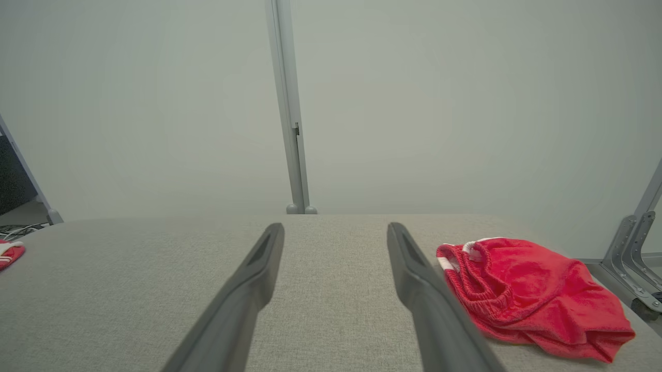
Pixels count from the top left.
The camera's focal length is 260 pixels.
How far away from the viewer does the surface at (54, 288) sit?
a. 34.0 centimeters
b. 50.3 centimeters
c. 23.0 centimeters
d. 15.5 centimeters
a
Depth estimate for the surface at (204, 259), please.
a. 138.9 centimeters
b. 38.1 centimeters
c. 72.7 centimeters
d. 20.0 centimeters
b
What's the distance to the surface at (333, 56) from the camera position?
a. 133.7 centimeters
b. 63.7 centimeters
b
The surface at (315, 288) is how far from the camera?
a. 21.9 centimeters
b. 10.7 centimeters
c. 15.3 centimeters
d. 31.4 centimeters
d
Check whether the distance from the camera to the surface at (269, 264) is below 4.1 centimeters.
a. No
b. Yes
a
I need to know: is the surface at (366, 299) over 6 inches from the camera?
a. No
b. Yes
b
